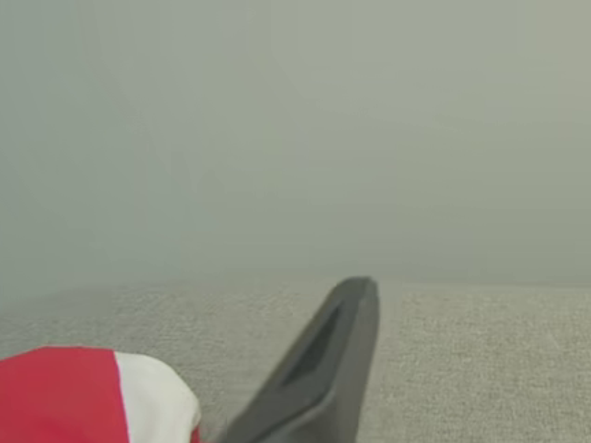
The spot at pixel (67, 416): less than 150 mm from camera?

no

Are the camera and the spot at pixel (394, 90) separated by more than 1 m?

no

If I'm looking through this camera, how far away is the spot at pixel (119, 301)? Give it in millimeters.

446 mm

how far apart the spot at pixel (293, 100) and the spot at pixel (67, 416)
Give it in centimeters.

45.6 cm

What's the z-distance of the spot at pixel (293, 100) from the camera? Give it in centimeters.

68.3 cm

